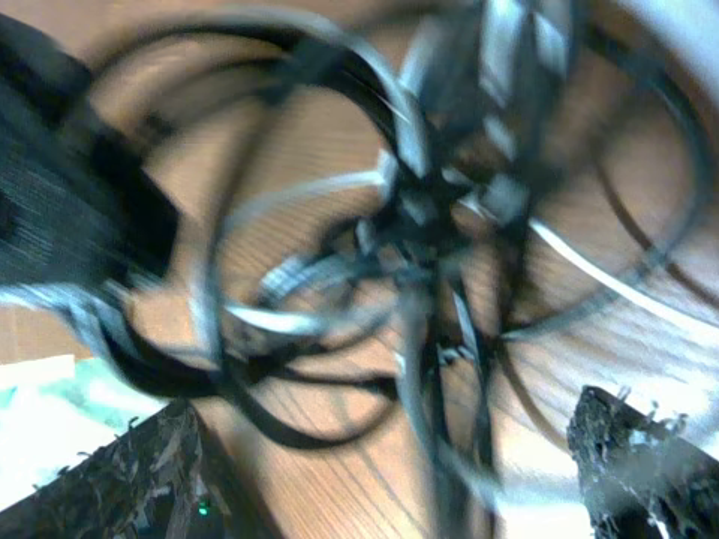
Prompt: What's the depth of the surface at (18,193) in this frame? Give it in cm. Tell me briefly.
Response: It's roughly 7.6 cm from the lens.

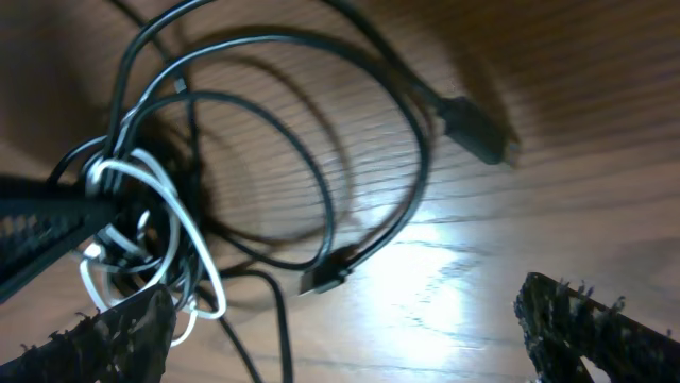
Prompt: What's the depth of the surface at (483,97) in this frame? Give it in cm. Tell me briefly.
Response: It's roughly 13.6 cm from the lens.

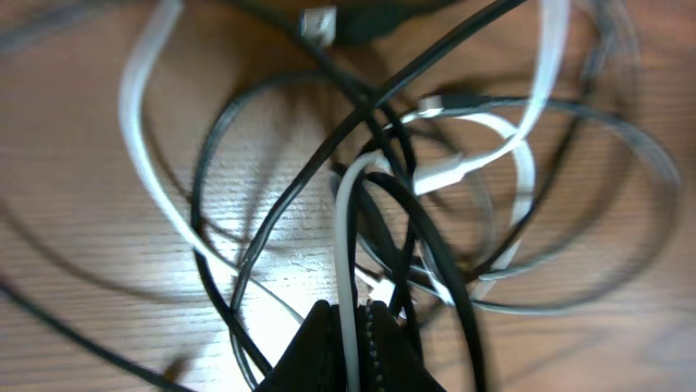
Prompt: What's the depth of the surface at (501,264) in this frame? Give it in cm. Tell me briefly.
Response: It's roughly 20.9 cm from the lens.

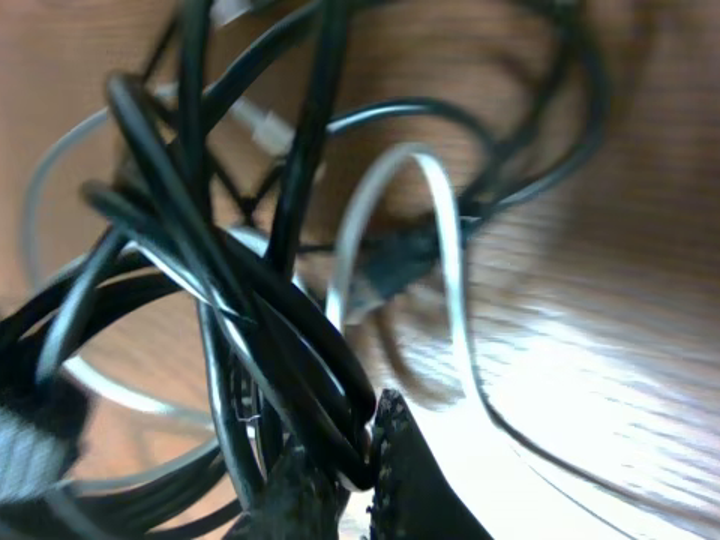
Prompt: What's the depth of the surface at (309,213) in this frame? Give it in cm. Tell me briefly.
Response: It's roughly 17.5 cm from the lens.

